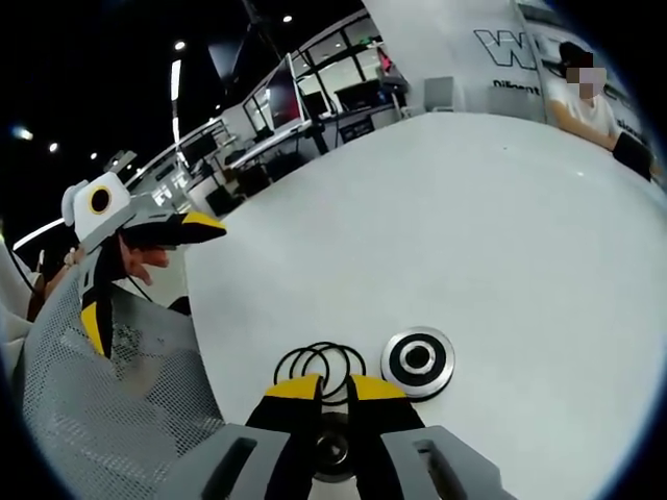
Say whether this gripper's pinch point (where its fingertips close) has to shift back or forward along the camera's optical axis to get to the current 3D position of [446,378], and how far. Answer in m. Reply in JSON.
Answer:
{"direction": "back", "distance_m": 0.031}

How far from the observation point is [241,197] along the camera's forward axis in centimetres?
334.7

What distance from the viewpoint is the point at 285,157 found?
233.0cm

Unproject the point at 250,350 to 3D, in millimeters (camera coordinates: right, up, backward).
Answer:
(-74, -73, -171)

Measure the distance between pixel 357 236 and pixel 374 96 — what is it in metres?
2.555

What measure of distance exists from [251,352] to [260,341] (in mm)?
13

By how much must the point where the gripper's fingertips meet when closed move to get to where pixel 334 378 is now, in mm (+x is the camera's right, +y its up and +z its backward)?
(-5, -13, -7)

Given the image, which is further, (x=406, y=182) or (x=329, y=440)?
(x=406, y=182)

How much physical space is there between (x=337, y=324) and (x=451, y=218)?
16.3cm

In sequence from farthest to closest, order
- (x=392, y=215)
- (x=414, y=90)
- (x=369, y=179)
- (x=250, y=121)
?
1. (x=250, y=121)
2. (x=414, y=90)
3. (x=369, y=179)
4. (x=392, y=215)

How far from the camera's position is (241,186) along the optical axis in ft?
10.507

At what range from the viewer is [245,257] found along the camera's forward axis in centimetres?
29.4

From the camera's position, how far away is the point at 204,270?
317 millimetres

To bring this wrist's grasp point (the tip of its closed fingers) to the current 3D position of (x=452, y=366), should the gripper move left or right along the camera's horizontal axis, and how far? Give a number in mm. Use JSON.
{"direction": "right", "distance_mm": 58}

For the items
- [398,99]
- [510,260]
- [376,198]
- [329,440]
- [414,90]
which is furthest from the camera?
[398,99]

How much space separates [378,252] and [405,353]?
116 mm

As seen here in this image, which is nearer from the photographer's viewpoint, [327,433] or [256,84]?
[327,433]

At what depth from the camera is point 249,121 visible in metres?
3.910

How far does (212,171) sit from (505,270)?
3944mm

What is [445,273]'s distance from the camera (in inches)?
6.46

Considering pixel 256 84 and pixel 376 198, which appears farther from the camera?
pixel 256 84

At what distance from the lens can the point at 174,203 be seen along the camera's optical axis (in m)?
3.681

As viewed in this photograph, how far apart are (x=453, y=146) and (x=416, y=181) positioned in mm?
208

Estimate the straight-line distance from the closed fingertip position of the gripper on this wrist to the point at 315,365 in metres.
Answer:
0.028

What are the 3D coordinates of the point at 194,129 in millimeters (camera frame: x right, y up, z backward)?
(-3057, 2950, -3357)

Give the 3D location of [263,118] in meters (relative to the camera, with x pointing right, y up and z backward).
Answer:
(-1.597, 3.249, -3.862)

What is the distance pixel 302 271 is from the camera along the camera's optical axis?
227mm
